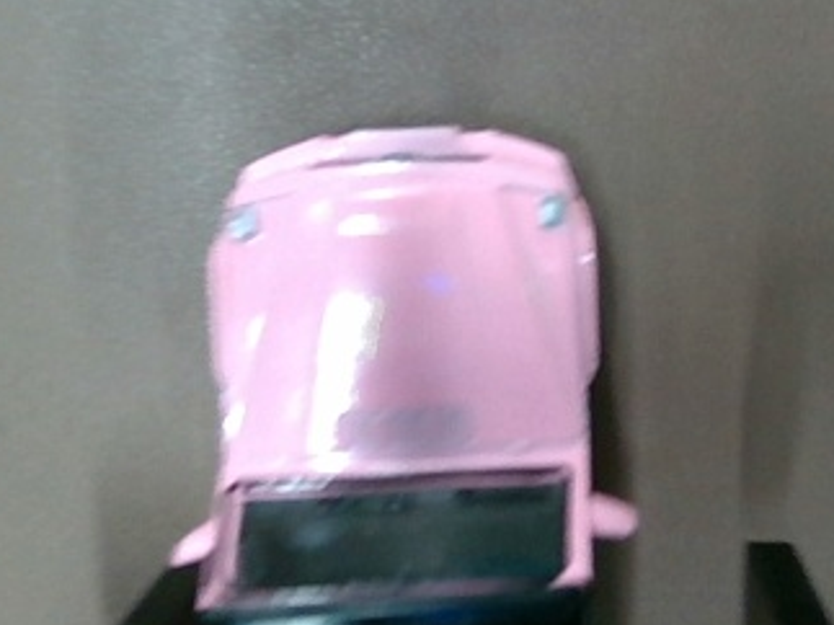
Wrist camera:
Input: Tell me the sideways offset of the pink jeep toy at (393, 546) relative to the end effector.
Output: Should be 0.9 cm left.
Input: Am I supposed to move up or down in my camera frame to point at the pink jeep toy?
Output: Up in the wrist-cam view.
Input: How far does the pink jeep toy lie from the point of view of this shot?
Output: 12.4 cm or so.
